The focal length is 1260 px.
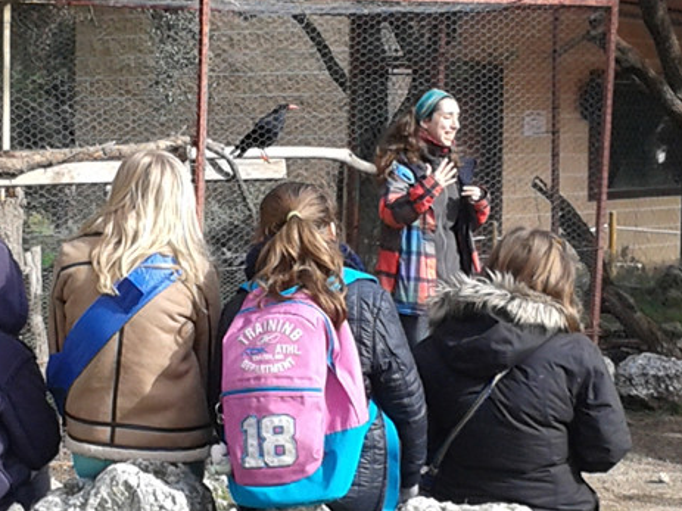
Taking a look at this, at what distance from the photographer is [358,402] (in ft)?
10.3

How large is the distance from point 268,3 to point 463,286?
360 cm

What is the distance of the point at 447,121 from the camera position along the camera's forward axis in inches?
207

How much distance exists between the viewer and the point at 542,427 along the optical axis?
3338mm

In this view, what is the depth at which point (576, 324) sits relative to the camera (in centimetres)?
346

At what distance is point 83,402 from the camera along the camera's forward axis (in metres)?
3.35

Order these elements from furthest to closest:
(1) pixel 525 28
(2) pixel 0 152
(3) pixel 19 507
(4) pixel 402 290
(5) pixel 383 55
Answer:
(1) pixel 525 28 > (5) pixel 383 55 > (2) pixel 0 152 > (4) pixel 402 290 > (3) pixel 19 507

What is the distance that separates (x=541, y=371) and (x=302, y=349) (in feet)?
2.22

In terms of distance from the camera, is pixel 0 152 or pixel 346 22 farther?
pixel 346 22

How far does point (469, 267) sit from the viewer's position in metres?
5.64

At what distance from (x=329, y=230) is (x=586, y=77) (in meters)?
10.8

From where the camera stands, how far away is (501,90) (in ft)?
41.0

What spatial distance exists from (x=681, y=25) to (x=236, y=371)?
11043 millimetres

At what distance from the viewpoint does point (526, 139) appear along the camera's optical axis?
42.7 ft

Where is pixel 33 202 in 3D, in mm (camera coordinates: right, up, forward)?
(-2793, 484, 11278)

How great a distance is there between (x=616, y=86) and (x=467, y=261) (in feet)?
29.4

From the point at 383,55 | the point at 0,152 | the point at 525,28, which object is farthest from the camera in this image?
the point at 525,28

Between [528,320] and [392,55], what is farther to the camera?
[392,55]

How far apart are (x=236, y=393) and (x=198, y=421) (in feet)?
1.06

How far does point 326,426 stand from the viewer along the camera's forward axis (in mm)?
3110

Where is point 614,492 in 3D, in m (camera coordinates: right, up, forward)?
(1.32, -1.15, 6.20)

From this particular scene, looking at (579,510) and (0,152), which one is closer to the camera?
(579,510)

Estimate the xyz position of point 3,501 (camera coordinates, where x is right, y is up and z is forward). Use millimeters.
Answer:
(-928, -678, 3397)
